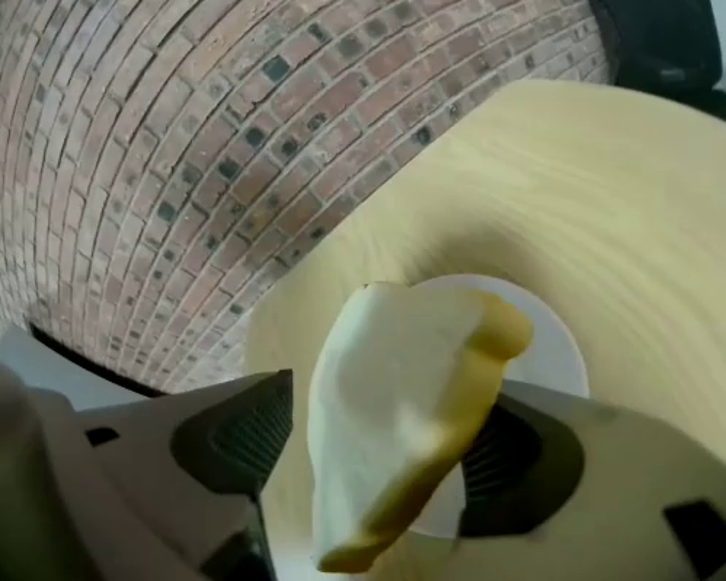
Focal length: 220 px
What's the straight distance from the plate at (555,344) over to the point at (338,102)? In inches, please. No need to be exact. Don't use digits.
Nineteen inches

I'd like to know the distance between the point at (204,297) and the point at (553,309). In inches, please. No need to be exact. Don't use digits.
Thirty inches

From where this photo was taken, how far away is the plate at (555,344)? In inches, please. No need to be exact. Don't use digits.
Four inches

What is the depth value of the point at (261,455)? In inches, please. No need to be exact. Don't use digits.
Three inches

how far away is the point at (240,130) from the point at (448,121)
In inches, please. No need to be exact. Don't use digits.
Eighteen inches

Check: the point at (553,309) nearer than 9 inches to camera?
Yes

distance camera the point at (389,246)
In inches, please. No need to be exact. Don't use digits.
Nine inches

